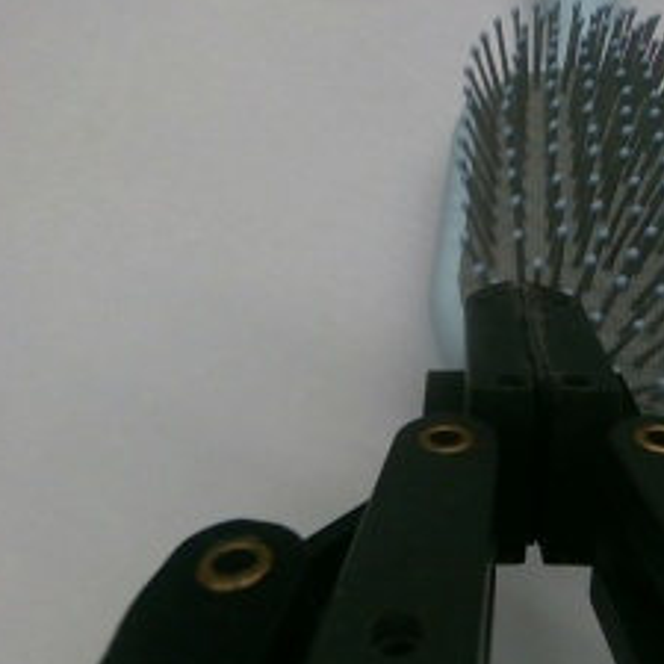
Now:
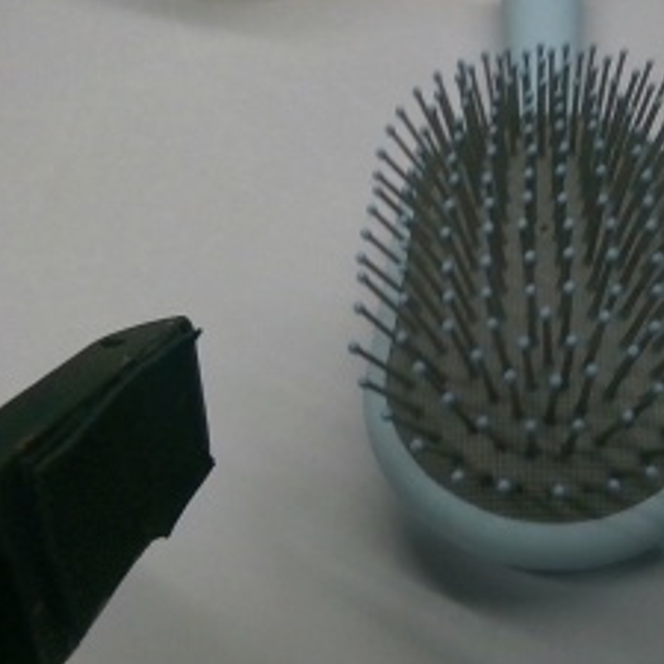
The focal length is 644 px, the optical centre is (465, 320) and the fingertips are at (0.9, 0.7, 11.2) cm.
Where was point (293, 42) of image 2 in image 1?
out of view
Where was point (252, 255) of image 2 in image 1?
[297, 191]
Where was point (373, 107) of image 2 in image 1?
[409, 61]
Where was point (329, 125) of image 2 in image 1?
[366, 75]
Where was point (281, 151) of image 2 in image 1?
[320, 98]
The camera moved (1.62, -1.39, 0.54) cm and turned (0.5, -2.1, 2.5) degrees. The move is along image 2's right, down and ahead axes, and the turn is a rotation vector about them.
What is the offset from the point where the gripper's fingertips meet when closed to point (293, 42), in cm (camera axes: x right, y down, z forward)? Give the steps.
In image 1: out of view, so can't triangulate
Depth by eye ~ 24.2 cm
Right of the camera = (x - centre x) * depth / focal length = (293 - 465) * 24.2 / 644 = -6.5 cm
Down from the camera = (y - centre y) * depth / focal length = (42 - 320) * 24.2 / 644 = -10.4 cm
From the fingertips = (right, down, depth) - fingertips = (-6.5, -10.4, 24.2) - (0.9, 0.7, 11.2) = (-7.4, -11.1, 13.0) cm
Is that point where the fingertips would close? no
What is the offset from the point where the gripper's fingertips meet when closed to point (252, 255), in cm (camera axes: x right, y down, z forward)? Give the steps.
In image 1: (297, 191)
Lens distortion: small
With the camera's turn undone = (297, 191) rotated by (-0.5, 2.1, -2.5) degrees = (317, 205)
Shift in x = 317 - 252 = 65 px
Pixels from centre = 317 - 465 = -148 px
Depth = (focal length * move right - pixels from centre * move ahead) / shift = (644 * 1.62 - (-148) * 0.54) / 65 = (1043.28 - (-79.92)) / 65 = 1123.2 / 65 = 17.3 cm
Right of the camera = (x - centre x) * depth / focal length = (252 - 465) * 17.3 / 644 = -5.7 cm
Down from the camera = (y - centre y) * depth / focal length = (255 - 320) * 17.3 / 644 = -1.7 cm
From the fingertips = (right, down, depth) - fingertips = (-5.7, -1.7, 17.3) - (0.9, 0.7, 11.2) = (-6.6, -2.4, 6.1) cm
Is that point where the fingertips would close? no
